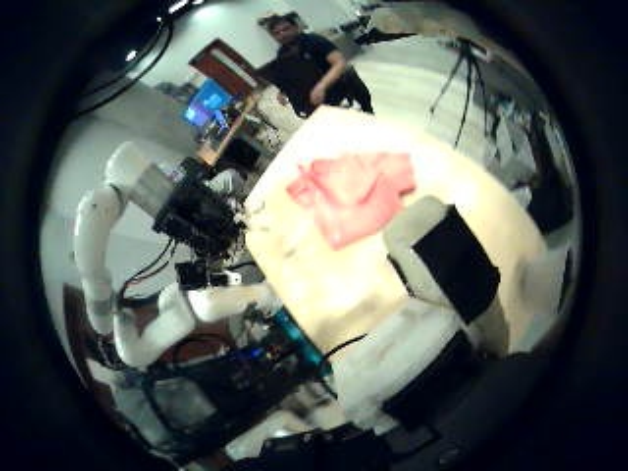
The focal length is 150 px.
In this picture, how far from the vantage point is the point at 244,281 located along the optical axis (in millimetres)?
851

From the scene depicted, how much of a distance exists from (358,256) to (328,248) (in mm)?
94

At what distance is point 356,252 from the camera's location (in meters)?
0.41

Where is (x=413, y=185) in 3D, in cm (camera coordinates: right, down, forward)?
(28.1, -12.5, 34.0)

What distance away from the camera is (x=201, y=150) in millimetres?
1455

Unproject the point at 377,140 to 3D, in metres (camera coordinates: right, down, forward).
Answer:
(0.235, -0.314, 0.430)

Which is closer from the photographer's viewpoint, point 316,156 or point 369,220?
point 369,220

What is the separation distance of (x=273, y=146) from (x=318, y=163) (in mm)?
1917

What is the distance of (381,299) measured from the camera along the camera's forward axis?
34.6 centimetres

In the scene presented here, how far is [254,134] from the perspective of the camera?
223.1 centimetres

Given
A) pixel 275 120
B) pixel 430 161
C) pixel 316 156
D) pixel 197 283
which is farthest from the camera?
pixel 275 120

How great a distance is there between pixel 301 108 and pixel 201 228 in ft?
4.51

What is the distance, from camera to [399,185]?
0.35 metres

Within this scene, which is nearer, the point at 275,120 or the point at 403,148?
the point at 403,148

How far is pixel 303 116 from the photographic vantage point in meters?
1.17

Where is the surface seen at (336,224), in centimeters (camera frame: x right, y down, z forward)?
(7.7, -1.9, 41.3)

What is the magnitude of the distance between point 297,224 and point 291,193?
115 millimetres

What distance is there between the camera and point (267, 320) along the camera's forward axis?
0.58m

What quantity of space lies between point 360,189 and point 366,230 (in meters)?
0.11

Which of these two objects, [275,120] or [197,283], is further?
[275,120]

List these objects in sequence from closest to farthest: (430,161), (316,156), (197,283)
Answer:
(197,283) → (430,161) → (316,156)

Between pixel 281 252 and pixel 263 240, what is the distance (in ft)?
0.37

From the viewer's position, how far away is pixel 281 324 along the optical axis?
533mm
